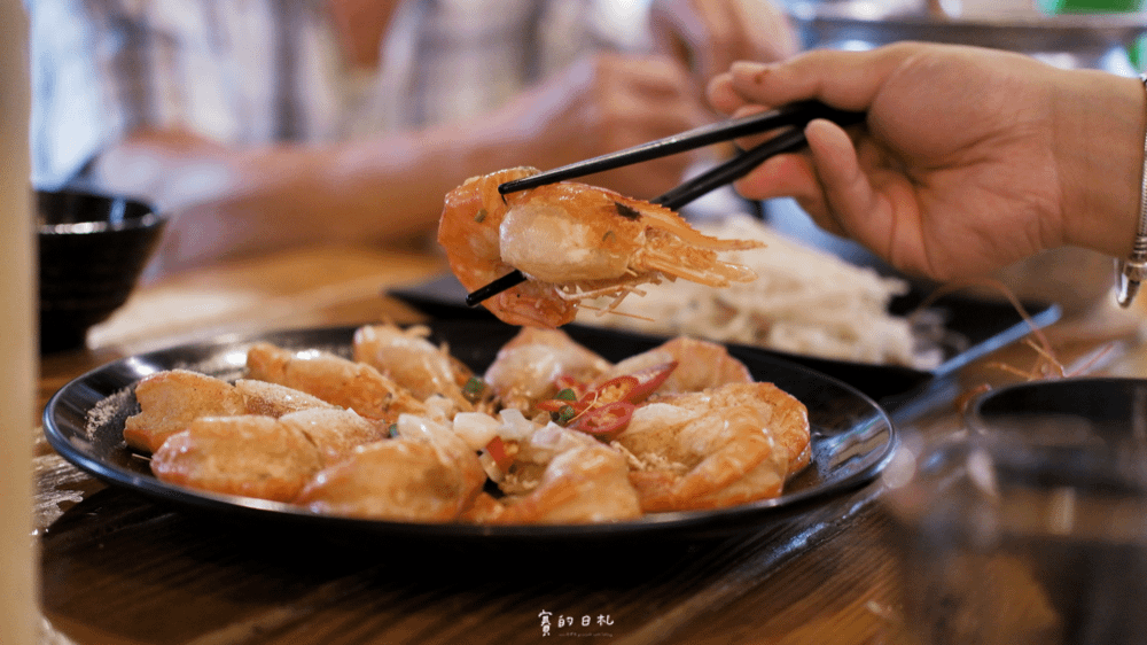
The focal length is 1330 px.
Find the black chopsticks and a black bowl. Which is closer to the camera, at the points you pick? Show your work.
Black chopsticks: pixel (679, 146), depth ≈ 39.3 cm
Black bowl: pixel (88, 259), depth ≈ 47.5 cm
Compare the depths: 39.3 < 47.5
Answer: black chopsticks
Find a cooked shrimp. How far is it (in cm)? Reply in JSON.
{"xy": [571, 246], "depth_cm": 36.9}
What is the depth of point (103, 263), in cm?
48.1
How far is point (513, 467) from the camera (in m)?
0.35
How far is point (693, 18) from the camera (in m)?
0.68
